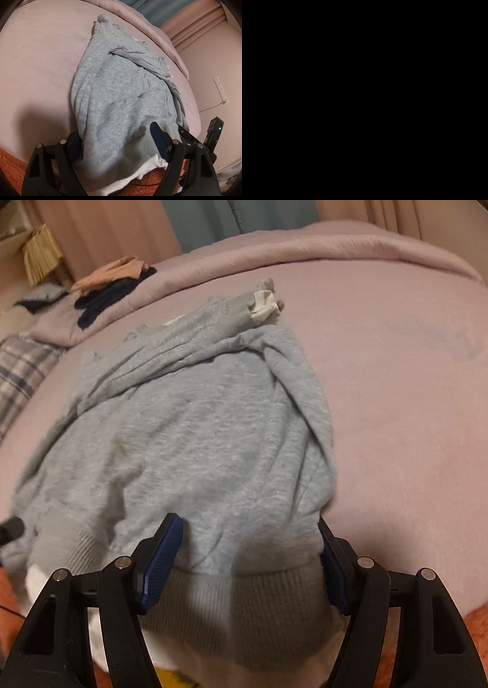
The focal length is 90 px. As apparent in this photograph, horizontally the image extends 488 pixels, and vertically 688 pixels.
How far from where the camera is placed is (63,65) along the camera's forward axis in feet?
0.37

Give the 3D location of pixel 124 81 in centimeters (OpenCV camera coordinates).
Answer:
(0.5, -3.4, 17.6)

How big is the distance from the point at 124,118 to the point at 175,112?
0.675 ft

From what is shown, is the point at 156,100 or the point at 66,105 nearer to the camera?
the point at 66,105

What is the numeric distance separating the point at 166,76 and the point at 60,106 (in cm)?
33.1

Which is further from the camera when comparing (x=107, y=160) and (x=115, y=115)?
(x=115, y=115)

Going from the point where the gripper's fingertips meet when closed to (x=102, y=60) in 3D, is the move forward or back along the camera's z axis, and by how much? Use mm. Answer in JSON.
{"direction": "forward", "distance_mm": 21}

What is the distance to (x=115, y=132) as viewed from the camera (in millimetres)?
111

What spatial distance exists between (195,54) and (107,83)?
182.6 cm

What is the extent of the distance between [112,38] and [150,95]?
0.551 ft

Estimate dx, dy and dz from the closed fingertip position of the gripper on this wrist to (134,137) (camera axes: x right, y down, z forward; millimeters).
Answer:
(18, 18, -13)

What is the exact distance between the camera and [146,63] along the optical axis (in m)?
0.24

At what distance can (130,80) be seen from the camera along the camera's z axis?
18.7 centimetres

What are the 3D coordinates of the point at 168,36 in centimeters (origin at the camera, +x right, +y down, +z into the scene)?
(79.4, -106.3, 116.9)

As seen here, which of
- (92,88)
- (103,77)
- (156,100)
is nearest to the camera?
(92,88)

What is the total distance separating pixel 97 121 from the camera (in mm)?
109

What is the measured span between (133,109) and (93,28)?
25.8 centimetres

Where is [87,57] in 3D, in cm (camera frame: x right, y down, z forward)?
(-5.7, -7.1, 13.9)

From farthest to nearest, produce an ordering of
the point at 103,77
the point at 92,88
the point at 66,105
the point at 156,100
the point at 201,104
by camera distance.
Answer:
the point at 201,104 → the point at 156,100 → the point at 103,77 → the point at 92,88 → the point at 66,105

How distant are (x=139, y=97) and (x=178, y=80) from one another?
51.9cm

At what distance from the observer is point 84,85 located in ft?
0.37

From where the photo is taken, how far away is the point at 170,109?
0.24 metres

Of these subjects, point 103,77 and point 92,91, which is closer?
point 92,91

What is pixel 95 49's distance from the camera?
153 mm

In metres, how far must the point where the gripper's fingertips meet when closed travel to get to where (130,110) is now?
0.02

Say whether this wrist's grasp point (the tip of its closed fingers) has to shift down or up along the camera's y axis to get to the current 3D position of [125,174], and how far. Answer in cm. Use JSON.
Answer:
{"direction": "down", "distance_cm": 4.8}

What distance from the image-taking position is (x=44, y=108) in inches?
3.12
